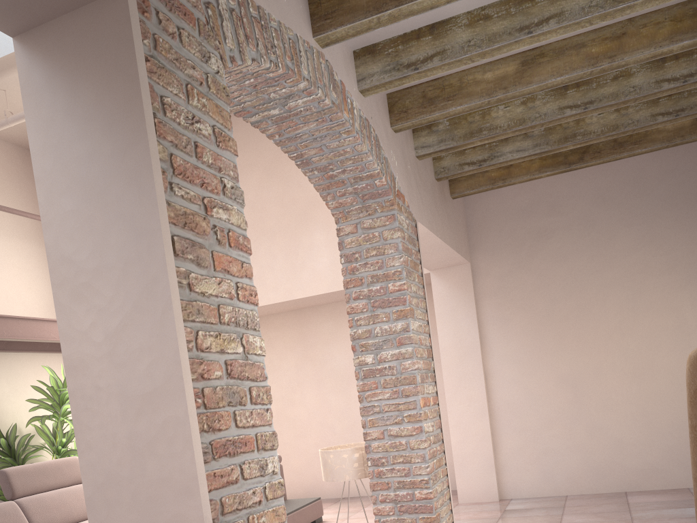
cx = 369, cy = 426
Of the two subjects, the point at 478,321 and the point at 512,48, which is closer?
the point at 512,48

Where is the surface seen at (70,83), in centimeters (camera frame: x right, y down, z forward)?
(-78, -89, 160)

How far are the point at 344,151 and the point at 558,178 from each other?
2977mm

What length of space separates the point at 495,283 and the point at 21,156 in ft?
17.1

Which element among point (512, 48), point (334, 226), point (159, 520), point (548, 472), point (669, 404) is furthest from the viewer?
point (334, 226)

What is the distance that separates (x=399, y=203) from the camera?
3.65 meters

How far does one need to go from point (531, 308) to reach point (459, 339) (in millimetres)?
698

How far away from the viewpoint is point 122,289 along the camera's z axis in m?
1.61

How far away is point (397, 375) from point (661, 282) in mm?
2925

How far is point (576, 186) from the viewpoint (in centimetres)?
540

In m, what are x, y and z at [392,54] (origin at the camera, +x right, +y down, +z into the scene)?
(0.11, -1.84, 3.06)

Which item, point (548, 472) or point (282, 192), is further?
point (282, 192)

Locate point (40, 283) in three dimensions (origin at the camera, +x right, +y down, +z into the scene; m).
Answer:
(-3.55, -1.54, 6.66)

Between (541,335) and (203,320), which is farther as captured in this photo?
(541,335)

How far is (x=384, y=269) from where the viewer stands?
12.0 ft

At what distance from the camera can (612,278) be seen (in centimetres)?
537

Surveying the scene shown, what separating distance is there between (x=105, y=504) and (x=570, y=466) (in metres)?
4.71

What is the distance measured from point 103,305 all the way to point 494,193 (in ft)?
15.6

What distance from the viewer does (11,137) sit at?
20.9 feet

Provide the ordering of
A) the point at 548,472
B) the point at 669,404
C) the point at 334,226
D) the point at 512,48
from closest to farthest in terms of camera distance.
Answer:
the point at 512,48 < the point at 669,404 < the point at 548,472 < the point at 334,226

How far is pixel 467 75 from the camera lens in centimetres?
346

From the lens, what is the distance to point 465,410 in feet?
19.2

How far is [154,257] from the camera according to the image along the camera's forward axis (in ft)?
5.14
